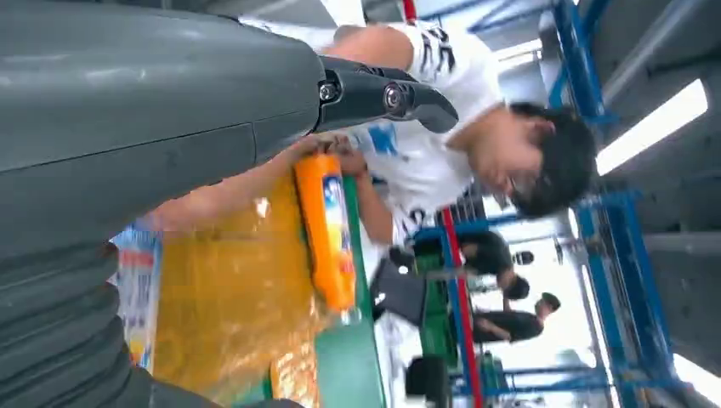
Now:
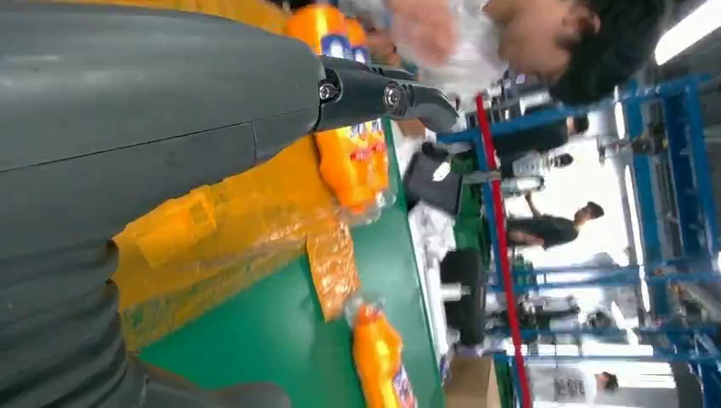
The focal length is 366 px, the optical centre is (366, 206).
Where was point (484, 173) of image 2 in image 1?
[449, 269]
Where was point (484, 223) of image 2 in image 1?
[450, 319]
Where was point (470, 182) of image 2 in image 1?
[436, 279]
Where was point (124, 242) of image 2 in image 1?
hidden
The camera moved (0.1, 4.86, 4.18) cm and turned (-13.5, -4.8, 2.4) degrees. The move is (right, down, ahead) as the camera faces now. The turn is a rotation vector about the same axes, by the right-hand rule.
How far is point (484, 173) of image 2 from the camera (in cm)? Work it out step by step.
Match in image 1: (449, 269)
Lens distortion: small
With the camera's turn undone = (449, 269) rotated by (13.5, 4.8, -2.4) degrees = (482, 178)
Parallax in y = 178 - 173 = 5 px, too small to triangulate
Depth ≈ 233.3 cm
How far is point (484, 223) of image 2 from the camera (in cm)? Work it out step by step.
Match in image 1: (450, 319)
Lens distortion: small
With the camera's turn undone = (450, 319) rotated by (13.5, 4.8, -2.4) degrees = (482, 227)
Parallax in y = 227 - 223 = 4 px, too small to triangulate
Depth ≈ 243.4 cm
